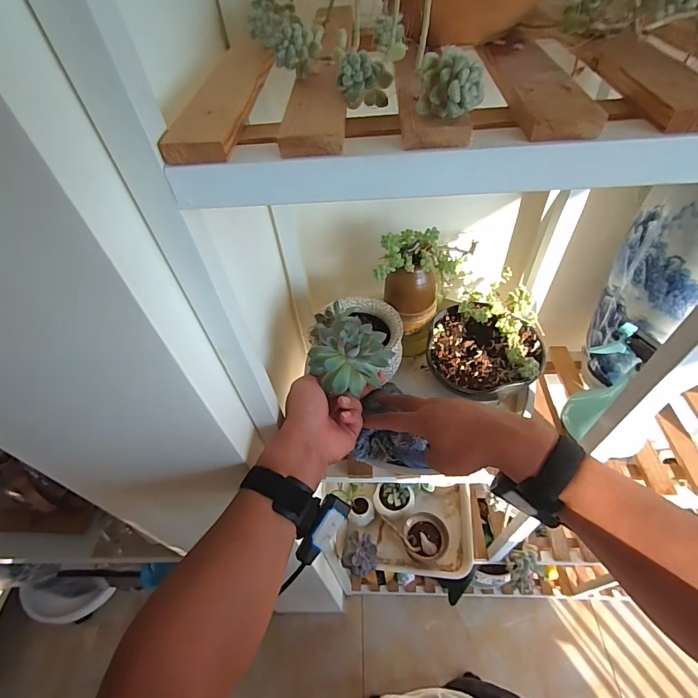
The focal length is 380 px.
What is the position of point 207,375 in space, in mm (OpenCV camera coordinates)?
(-120, 22, 325)

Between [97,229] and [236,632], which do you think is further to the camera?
[236,632]

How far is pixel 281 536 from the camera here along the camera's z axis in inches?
14.26

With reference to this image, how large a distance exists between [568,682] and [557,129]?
1.671m

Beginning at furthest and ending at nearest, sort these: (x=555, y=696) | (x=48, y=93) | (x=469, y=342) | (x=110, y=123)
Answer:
(x=555, y=696) → (x=469, y=342) → (x=110, y=123) → (x=48, y=93)

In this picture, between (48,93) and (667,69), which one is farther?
(667,69)

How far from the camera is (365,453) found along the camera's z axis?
50.4 cm

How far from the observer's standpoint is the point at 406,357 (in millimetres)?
646

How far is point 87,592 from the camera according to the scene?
1504 millimetres

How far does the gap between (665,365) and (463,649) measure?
1.382 metres

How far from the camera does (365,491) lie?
1.008 m

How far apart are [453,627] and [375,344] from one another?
1341 millimetres

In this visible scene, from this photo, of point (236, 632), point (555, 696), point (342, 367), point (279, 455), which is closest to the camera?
point (236, 632)

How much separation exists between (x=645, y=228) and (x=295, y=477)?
0.530m

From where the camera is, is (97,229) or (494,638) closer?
(97,229)

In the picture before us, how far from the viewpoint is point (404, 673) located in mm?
1288

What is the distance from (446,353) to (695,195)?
330mm

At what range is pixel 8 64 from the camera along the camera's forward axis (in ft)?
0.496

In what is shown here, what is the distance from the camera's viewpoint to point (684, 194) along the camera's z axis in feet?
1.443

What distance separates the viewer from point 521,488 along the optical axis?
37.5cm

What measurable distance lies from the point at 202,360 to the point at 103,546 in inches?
34.91

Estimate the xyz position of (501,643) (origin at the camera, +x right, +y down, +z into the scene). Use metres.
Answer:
(0.509, 0.986, 1.287)

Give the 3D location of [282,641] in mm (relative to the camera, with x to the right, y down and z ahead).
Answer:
(-223, 986, 1299)
